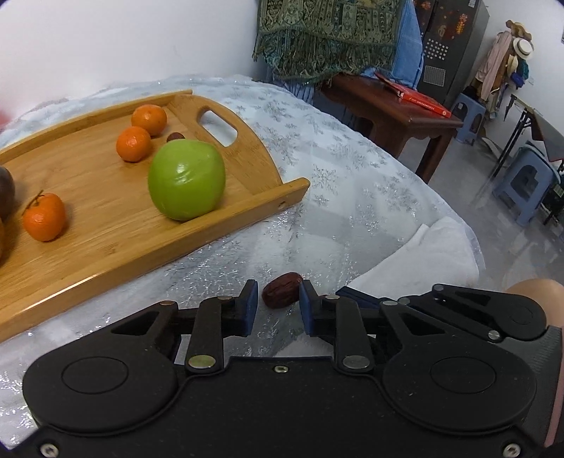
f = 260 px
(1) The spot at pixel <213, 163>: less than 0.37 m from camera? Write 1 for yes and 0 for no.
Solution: 1
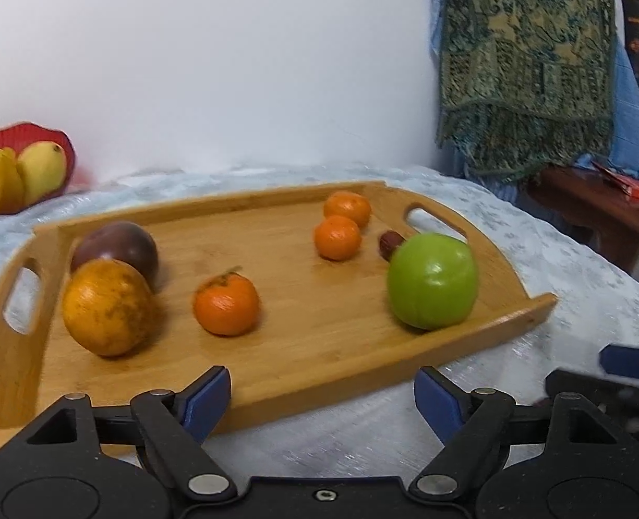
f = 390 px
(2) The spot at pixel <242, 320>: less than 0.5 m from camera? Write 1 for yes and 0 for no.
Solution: 1
